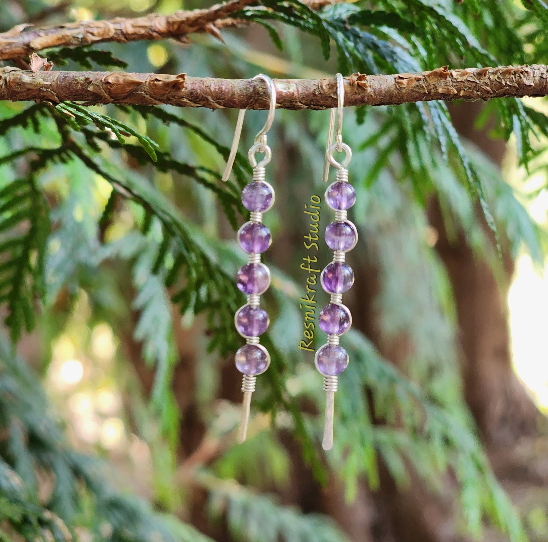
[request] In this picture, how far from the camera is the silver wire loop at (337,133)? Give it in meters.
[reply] Approximately 0.153m
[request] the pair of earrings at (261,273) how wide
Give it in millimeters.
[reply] Approximately 19mm
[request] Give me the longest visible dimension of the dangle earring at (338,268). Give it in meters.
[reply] Approximately 0.065m
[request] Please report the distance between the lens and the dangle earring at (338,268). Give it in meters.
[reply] Approximately 0.154m
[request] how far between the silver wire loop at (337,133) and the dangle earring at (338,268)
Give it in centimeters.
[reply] Approximately 2.3cm
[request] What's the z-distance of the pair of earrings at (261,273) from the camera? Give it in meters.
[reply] Approximately 0.152m
